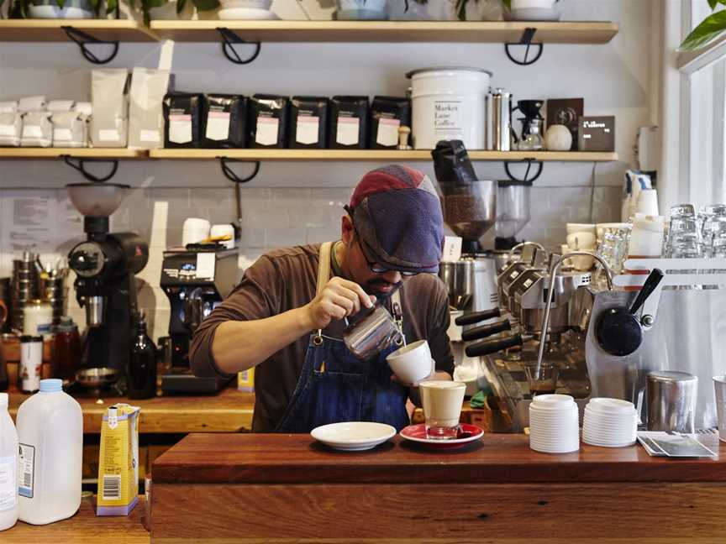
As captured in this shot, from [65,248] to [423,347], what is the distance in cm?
253

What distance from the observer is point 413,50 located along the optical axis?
13.1 ft

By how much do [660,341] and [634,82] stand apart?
2.13 meters

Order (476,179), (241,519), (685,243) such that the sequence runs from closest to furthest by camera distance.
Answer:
(241,519) → (685,243) → (476,179)

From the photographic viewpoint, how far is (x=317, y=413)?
2264mm

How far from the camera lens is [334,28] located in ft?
12.1

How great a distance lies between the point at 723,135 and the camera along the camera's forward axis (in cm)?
348

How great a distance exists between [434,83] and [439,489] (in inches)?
92.9

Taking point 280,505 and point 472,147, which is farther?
point 472,147

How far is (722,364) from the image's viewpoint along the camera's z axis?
228 centimetres

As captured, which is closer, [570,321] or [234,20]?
[570,321]

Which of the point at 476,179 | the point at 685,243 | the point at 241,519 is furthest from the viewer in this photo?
the point at 476,179

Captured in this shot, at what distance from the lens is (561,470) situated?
5.52 feet

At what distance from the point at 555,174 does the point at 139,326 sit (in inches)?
76.5

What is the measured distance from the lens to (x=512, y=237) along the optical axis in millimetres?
3807

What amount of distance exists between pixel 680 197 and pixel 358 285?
2288 millimetres

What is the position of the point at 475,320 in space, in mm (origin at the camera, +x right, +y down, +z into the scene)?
(312, 134, 2473)

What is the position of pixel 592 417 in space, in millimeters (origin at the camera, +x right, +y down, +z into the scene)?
(482, 306, 1864)

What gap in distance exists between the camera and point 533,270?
235 centimetres

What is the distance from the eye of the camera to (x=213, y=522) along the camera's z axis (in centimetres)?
166

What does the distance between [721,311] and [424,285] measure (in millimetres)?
758

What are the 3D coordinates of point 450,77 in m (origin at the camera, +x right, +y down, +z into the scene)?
(0.36, -0.80, 3.67)

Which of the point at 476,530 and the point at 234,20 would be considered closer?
the point at 476,530
